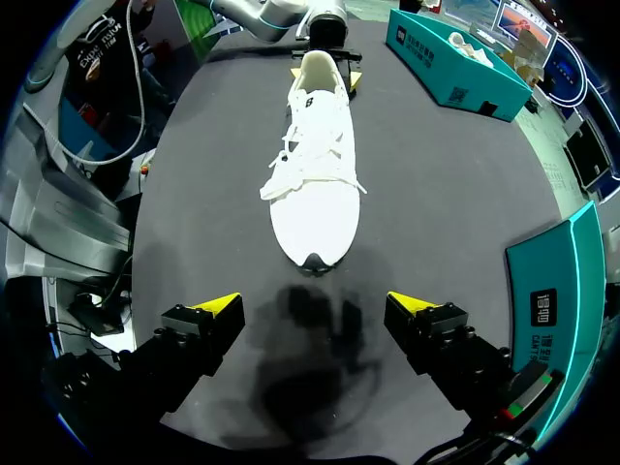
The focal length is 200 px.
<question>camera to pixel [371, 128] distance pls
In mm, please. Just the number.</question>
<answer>308</answer>
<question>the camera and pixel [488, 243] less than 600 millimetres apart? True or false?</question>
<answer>true</answer>
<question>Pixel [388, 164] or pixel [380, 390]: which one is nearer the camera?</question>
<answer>pixel [380, 390]</answer>
